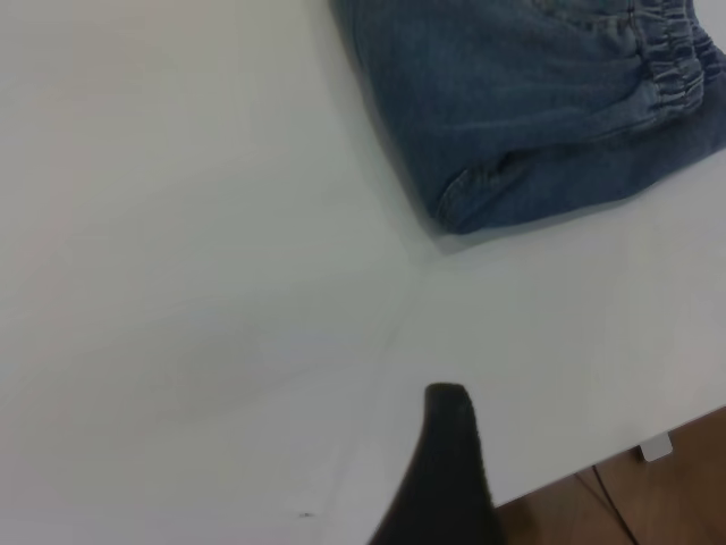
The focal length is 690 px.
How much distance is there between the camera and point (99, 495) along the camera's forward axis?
1.244ft

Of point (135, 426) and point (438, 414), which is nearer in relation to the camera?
point (438, 414)

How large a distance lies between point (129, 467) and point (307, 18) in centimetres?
35.0

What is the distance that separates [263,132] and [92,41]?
144 mm

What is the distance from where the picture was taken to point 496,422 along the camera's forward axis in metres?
0.418

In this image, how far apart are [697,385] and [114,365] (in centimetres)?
35.7

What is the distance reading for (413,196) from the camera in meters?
0.478

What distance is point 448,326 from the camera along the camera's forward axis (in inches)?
17.37

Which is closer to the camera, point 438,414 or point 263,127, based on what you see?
point 438,414

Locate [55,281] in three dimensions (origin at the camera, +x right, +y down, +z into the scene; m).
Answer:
(-0.192, 0.000, 0.426)

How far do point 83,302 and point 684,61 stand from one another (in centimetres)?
44.5

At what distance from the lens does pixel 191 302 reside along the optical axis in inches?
16.94

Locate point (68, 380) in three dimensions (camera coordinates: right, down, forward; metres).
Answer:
(-0.174, 0.058, 0.403)

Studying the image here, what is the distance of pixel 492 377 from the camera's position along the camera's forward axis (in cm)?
43.0

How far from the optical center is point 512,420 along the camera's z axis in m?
0.419

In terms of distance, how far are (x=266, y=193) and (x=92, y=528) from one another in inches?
8.92

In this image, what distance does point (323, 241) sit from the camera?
1.502 feet

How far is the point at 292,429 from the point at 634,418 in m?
0.208

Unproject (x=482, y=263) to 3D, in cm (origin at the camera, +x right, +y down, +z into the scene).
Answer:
(7.5, -1.1, 46.2)

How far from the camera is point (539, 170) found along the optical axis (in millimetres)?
466
